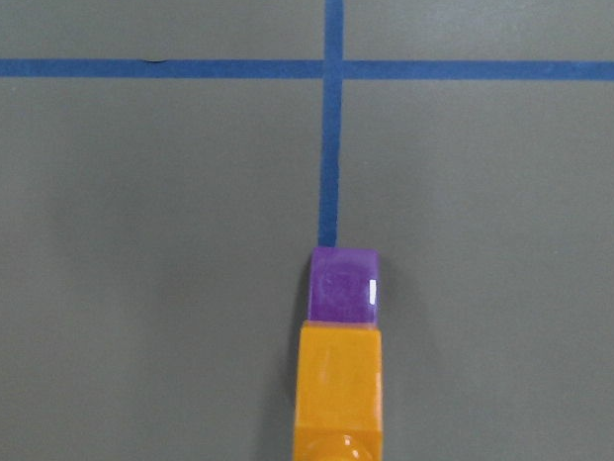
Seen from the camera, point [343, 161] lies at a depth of 24.0 cm.
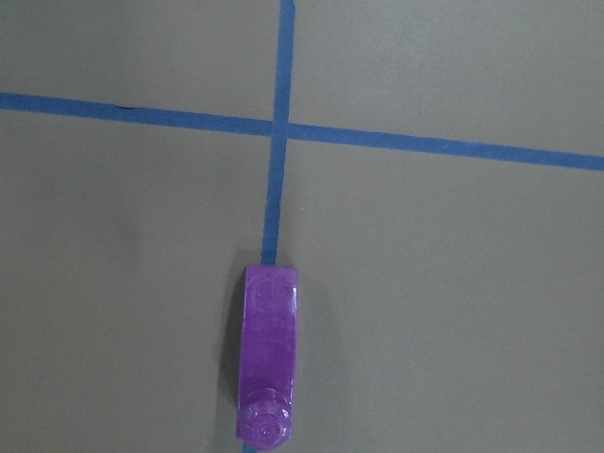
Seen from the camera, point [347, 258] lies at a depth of 28.8 cm.
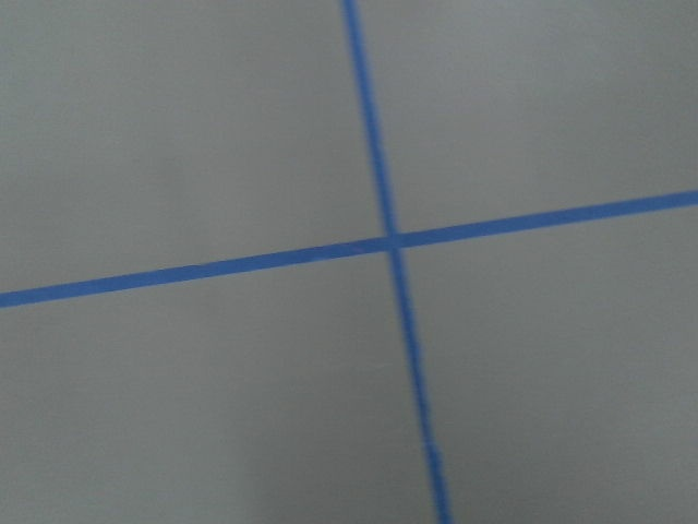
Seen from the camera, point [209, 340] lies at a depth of 34.9 cm.
